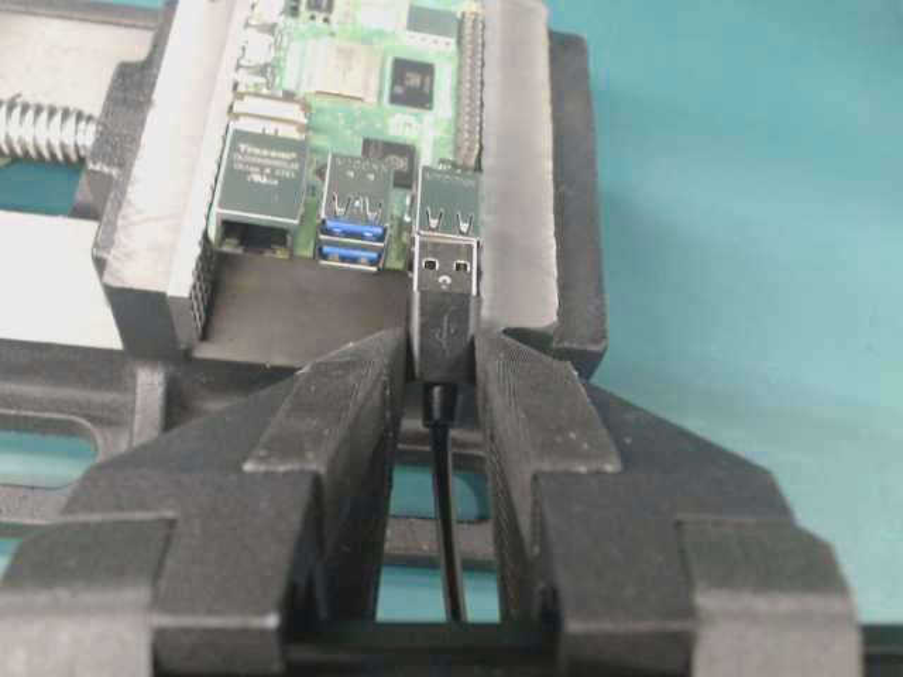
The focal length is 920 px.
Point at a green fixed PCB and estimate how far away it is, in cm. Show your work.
Position in the image: (349, 78)
Edges: (232, 112), (477, 140)
Size in the image = sqrt((477 - 232)**2 + (140 - 112)**2) = 247 px
Real size ~ 5.5 cm
Distance from the camera = focal length * real size / size in the image = 920 * 5.5 / 247 = 20.5 cm
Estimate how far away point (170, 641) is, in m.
0.07
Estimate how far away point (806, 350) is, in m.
0.27
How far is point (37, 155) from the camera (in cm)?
20.8
